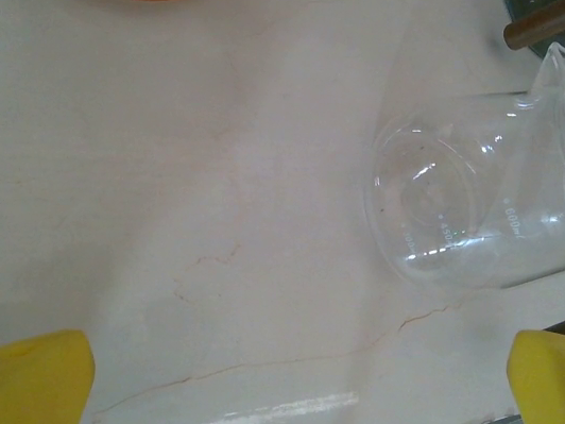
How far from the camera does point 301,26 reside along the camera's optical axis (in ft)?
0.752

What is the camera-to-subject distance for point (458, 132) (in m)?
0.273

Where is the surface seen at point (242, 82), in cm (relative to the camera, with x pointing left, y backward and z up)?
(2.0, -20.9, 6.5)

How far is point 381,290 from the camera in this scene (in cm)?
23.0

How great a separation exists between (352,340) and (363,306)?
0.019 meters

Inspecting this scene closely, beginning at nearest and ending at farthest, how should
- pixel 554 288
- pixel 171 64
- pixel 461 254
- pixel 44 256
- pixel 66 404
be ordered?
1. pixel 66 404
2. pixel 44 256
3. pixel 171 64
4. pixel 461 254
5. pixel 554 288

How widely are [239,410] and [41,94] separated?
0.519 feet

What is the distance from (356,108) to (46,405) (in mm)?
204

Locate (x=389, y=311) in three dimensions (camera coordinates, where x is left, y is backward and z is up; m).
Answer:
(-0.059, -0.231, -0.055)

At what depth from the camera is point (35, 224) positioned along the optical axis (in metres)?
0.163

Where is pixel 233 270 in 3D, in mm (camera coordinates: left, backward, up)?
(23, -195, -27)

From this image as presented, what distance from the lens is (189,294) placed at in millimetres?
185

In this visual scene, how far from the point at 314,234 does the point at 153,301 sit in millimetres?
85

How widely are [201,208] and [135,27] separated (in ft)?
0.290

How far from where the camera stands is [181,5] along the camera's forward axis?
0.200 metres

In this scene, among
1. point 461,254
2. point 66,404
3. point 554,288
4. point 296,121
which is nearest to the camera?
point 66,404

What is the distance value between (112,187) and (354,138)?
131 millimetres

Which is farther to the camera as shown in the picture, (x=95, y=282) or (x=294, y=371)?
(x=294, y=371)

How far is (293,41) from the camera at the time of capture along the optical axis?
0.226 m

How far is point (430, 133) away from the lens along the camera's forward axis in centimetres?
26.2

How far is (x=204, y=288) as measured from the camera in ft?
0.618

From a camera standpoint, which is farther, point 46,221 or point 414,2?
point 414,2

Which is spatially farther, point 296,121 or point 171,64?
point 296,121
